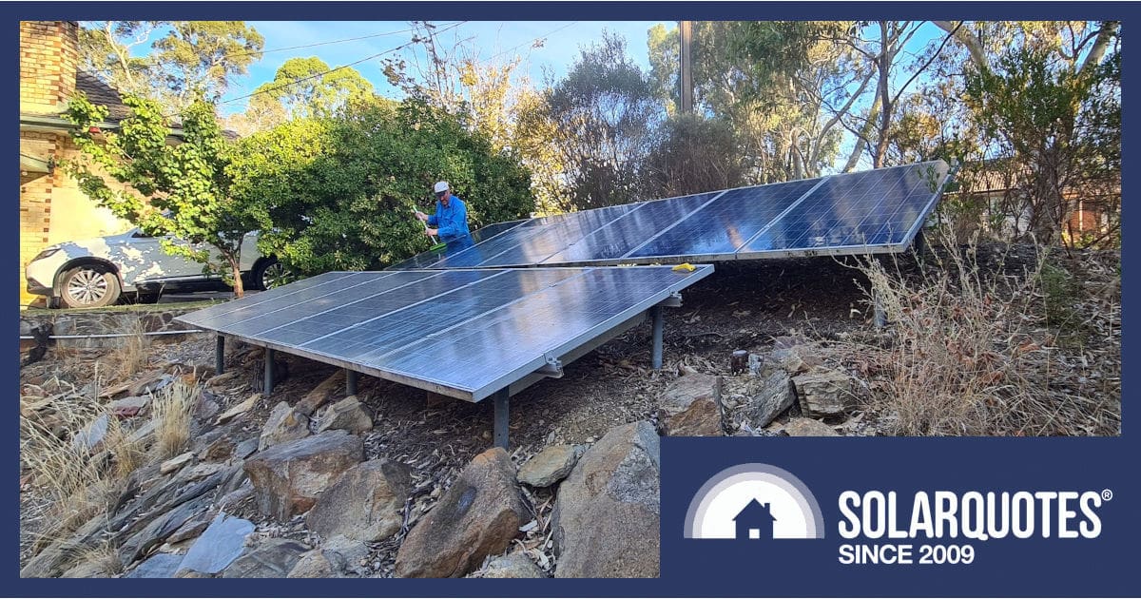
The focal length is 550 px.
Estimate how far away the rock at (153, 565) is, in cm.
323.0
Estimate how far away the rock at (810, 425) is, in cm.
328.4
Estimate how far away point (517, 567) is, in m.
2.658
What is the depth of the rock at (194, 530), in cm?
362.1
